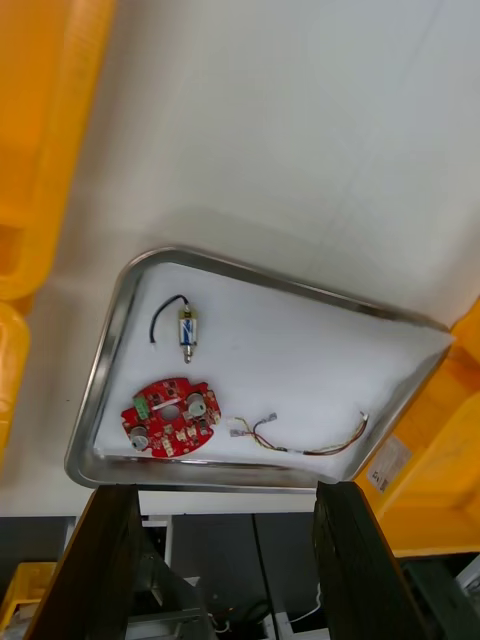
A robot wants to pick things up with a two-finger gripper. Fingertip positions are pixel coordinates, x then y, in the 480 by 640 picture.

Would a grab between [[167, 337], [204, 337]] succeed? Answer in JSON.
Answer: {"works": true}

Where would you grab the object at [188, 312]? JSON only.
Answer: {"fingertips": [[164, 336], [206, 334]]}

